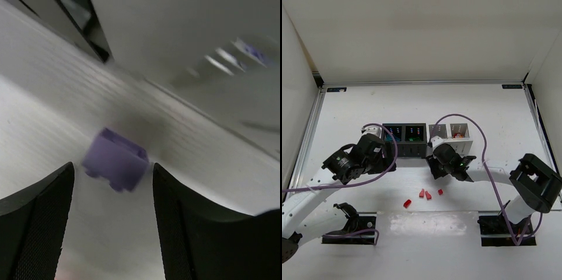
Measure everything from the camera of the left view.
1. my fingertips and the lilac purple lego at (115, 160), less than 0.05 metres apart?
yes
